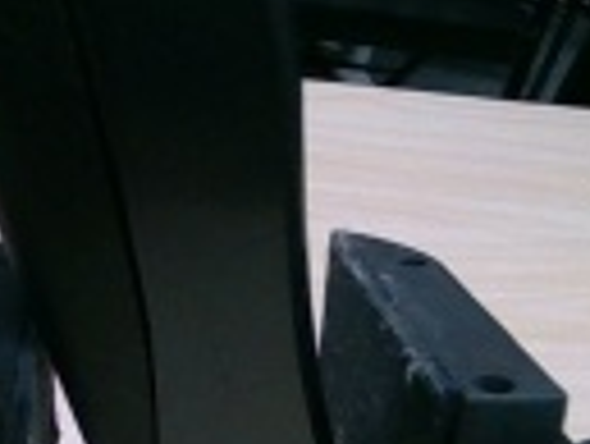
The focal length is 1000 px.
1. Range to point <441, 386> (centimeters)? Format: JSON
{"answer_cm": 8.1}
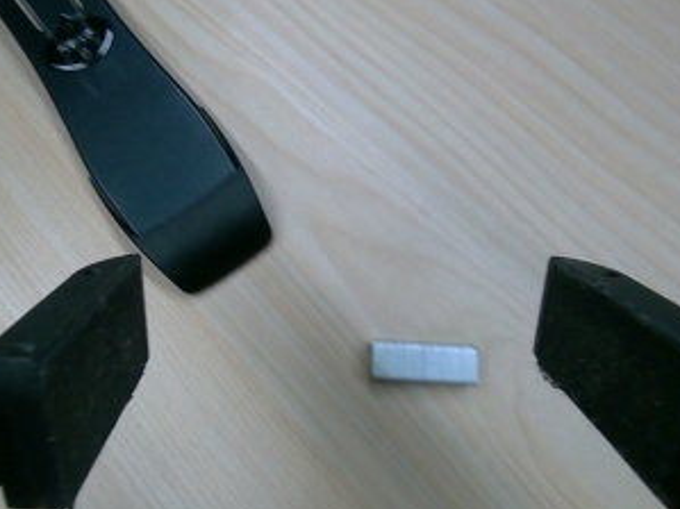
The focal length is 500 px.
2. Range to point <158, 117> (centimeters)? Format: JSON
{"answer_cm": 17.8}
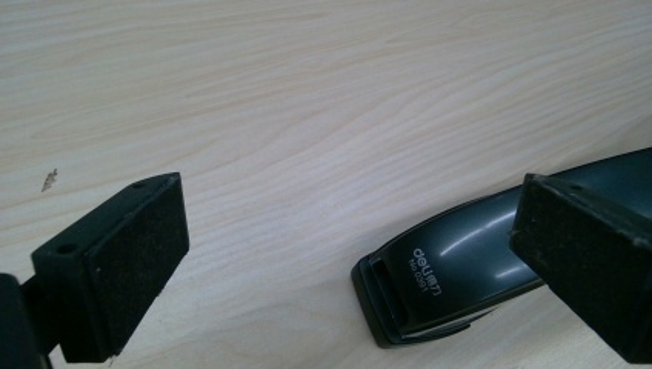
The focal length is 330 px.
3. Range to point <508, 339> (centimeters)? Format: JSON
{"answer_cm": 17.7}
